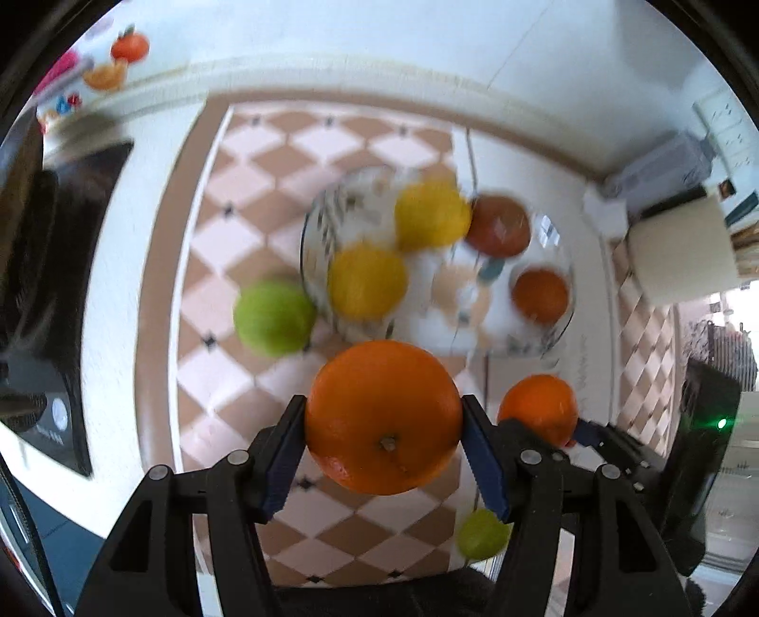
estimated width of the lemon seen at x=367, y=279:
2.2 inches
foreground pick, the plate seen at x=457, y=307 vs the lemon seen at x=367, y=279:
The lemon
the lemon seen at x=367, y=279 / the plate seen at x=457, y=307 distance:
4.0 inches
